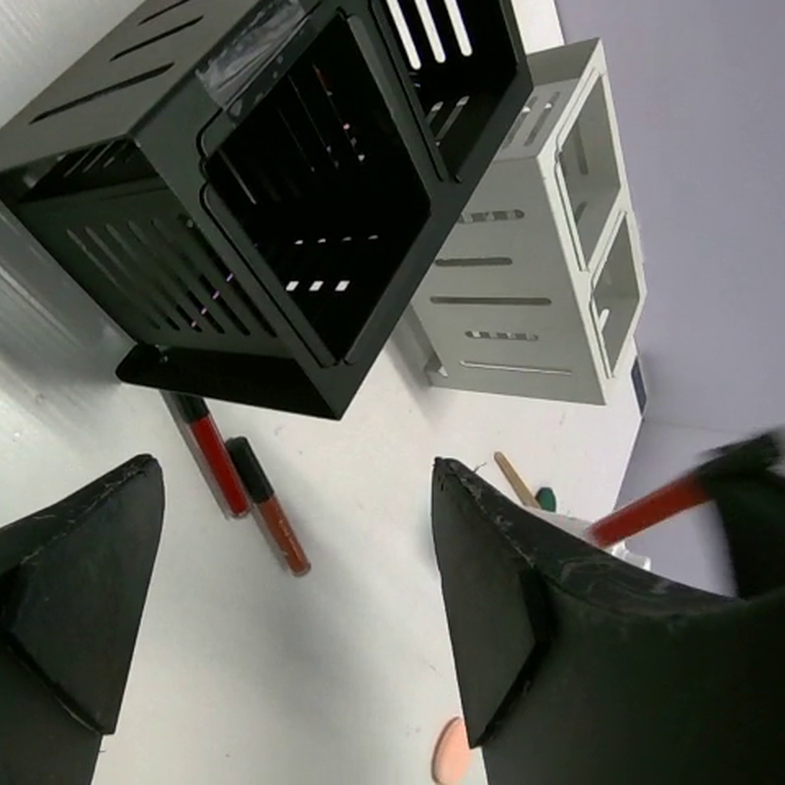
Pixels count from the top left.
To grab the slim red-and-black tube at (208, 448), should the operator jog the gripper to the left or right, as seen in the camera image?
=> Left
If air were blown at the slim red-and-black tube at (208, 448) from the photo's middle outward, which way would the slim red-and-black tube at (208, 448) be pushed, left or right?
=> Left
If this photo were flipped left to right, which half would the part of the black holder at (249, 172) appear in, right or left?
=> Right
